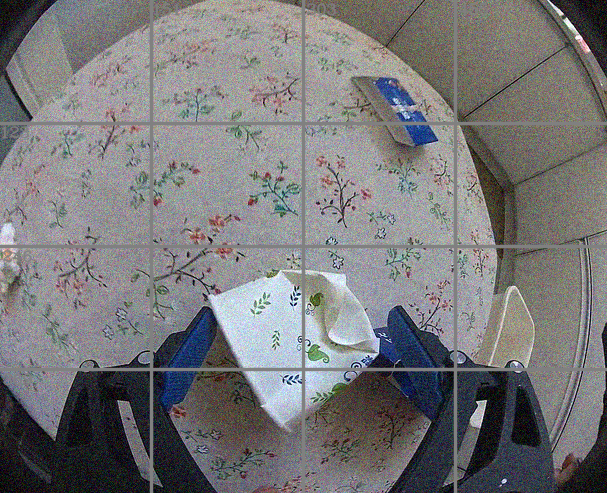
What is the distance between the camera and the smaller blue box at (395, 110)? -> 19.1 centimeters
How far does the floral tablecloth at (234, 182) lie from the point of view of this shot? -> 15.7 centimeters
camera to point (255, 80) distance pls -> 17.6 centimeters
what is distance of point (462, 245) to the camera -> 22.2 centimeters
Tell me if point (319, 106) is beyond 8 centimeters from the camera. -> yes
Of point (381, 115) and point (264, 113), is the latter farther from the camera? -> no
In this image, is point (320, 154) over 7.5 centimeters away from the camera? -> yes
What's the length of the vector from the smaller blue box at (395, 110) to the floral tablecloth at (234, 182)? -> 17.1 centimeters
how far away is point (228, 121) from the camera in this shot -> 16.3 centimeters
